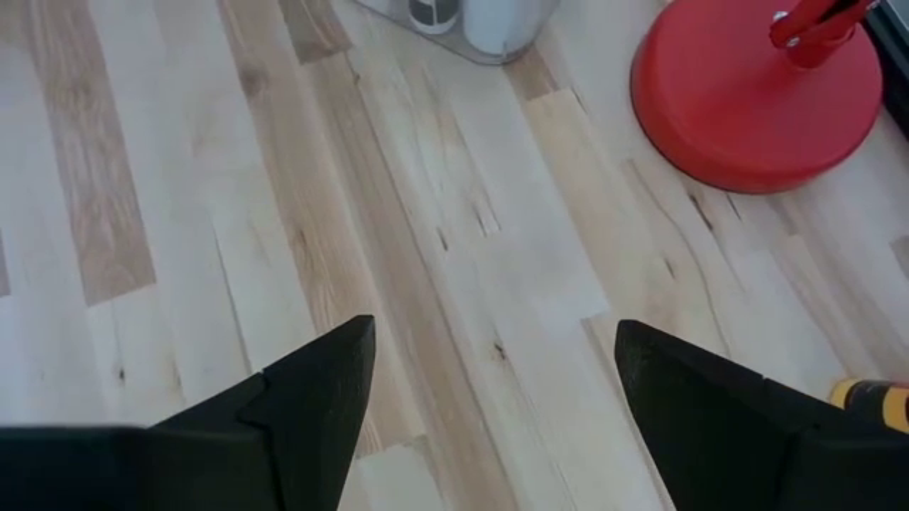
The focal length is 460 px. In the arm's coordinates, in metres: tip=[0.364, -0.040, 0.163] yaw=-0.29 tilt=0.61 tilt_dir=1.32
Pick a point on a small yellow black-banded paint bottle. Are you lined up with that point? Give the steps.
Small yellow black-banded paint bottle: at (869, 398)
Where the gripper would land if lowered vertically: (481, 359)
Offset right in the picture: about 0.208 m
Offset up in the picture: about -0.021 m
Picture right, in the arm's axes = (cos(yaw), sin(yaw)) = (cos(-0.29), sin(-0.29)) = (0.958, -0.286)
Picture up, in the arm's axes = (-sin(yaw), cos(yaw)) = (0.286, 0.958)
Move = offset right * picture right + offset up * picture up = 0.208 * (0.958, -0.286) + (-0.021) * (0.286, 0.958) = (0.193, -0.080) m
Goal = tip + move = (0.364, -0.040) + (0.193, -0.080) = (0.557, -0.120) m
Distance to move = sqrt(0.193^2 + (-0.080)^2) = 0.209 m
Lined up (within 0.02 m)? 0.209 >= 0.02, so no
